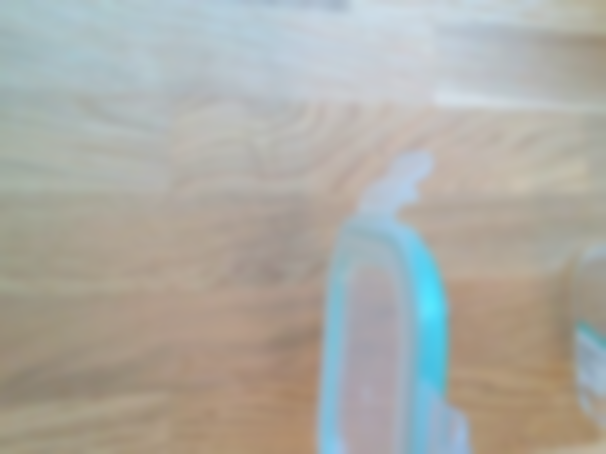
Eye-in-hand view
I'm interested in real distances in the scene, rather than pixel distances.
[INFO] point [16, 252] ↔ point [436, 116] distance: 0.23 metres
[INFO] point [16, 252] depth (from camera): 0.27 metres
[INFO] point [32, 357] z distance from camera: 0.27 metres
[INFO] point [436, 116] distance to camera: 0.33 metres
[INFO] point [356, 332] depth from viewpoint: 0.31 metres
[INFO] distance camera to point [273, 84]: 0.31 metres
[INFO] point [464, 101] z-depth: 0.33 metres
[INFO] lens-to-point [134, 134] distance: 0.29 metres
